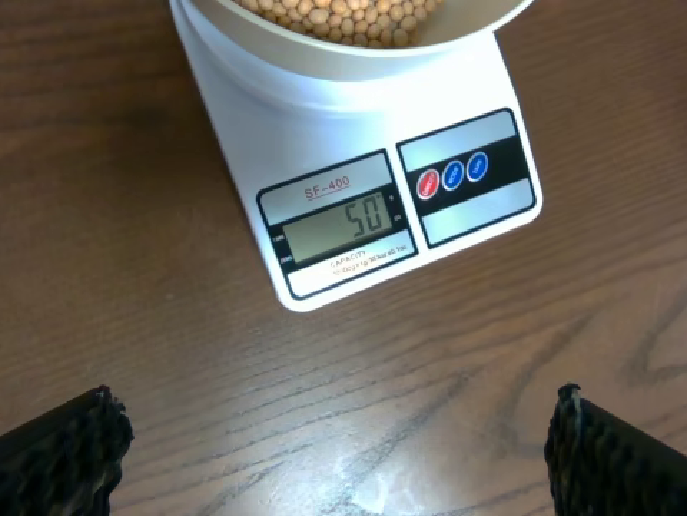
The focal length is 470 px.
Prompt: What lateral offset do the fingertips have to make up to be aligned with the display at [352, 221] in meters?
Response: 0.006m to the right.

Prompt: What's the left-right separation from the fingertips to the white scale at [384, 172]?
A) 0.021m to the right B) 0.021m to the left
Response: A

Prompt: What forward distance along the gripper's axis separates the fingertips from the white scale at [384, 172]?
A) 0.235m B) 0.153m
Response: B

Prompt: How far does the TCP still need to travel forward to reach the level of the display at [352, 221]?
A) 0.017m B) 0.140m C) 0.035m D) 0.070m
Response: B

Prompt: As viewed from the wrist camera, by how much is the white scale at [384, 172] above or below the gripper's line in meters?
Response: 0.010m up.

